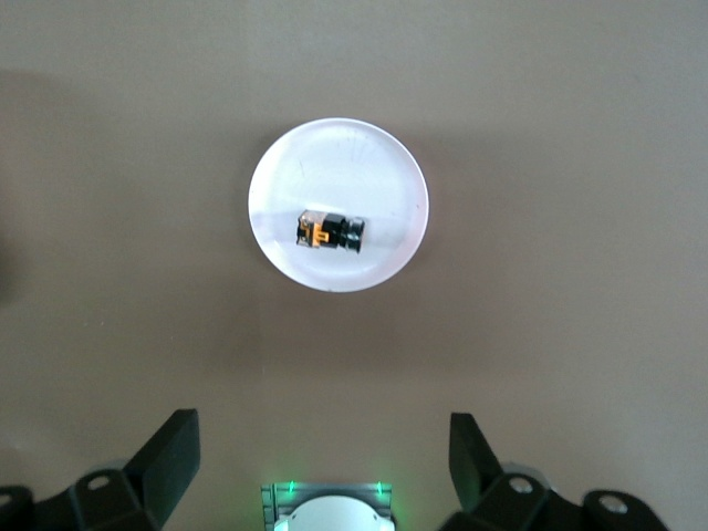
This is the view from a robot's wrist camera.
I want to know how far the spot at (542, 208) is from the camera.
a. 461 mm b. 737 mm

a

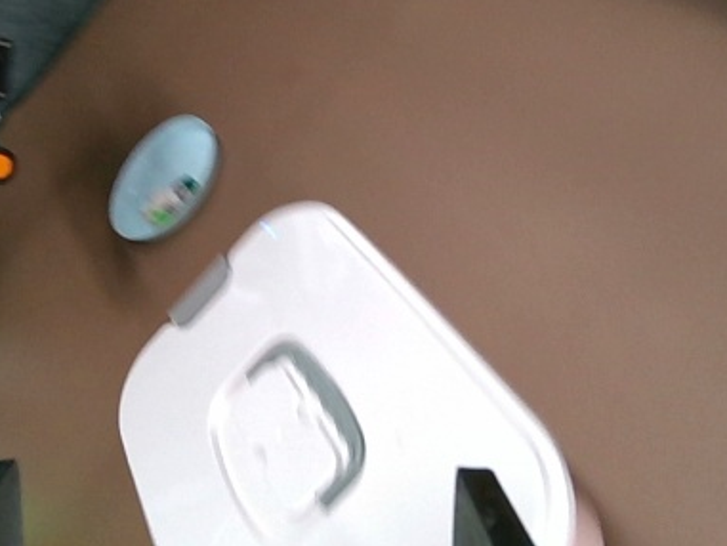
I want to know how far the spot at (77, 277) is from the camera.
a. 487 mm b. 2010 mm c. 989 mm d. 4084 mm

c

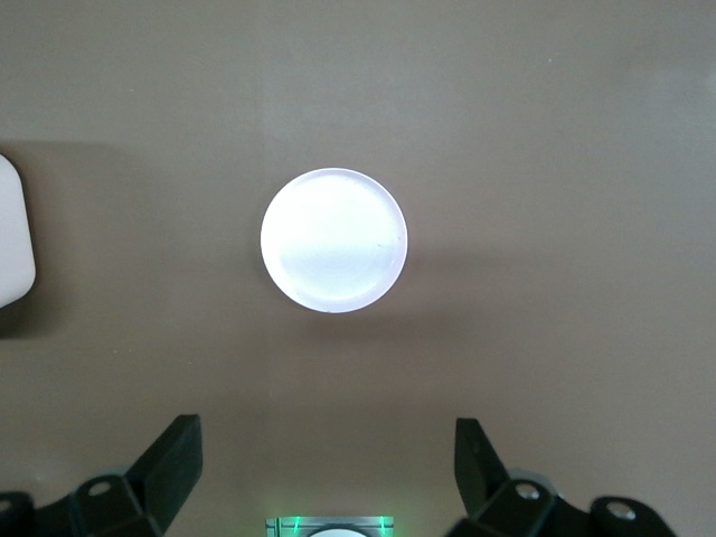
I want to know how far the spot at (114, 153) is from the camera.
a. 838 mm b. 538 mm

b

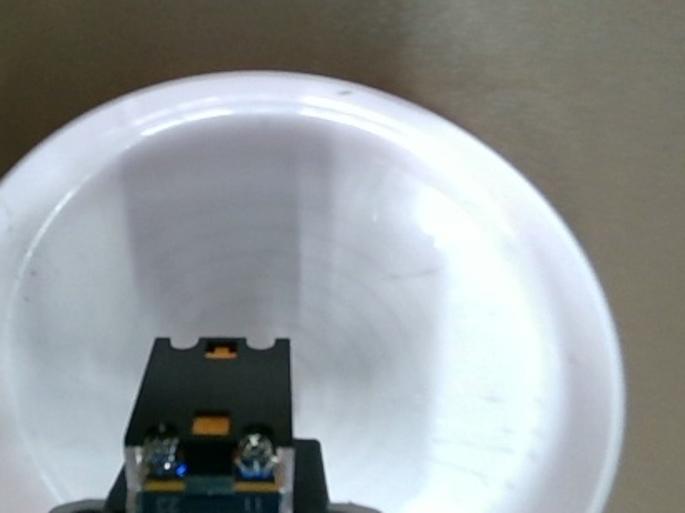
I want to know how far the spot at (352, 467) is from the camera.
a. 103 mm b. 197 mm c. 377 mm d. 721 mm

b

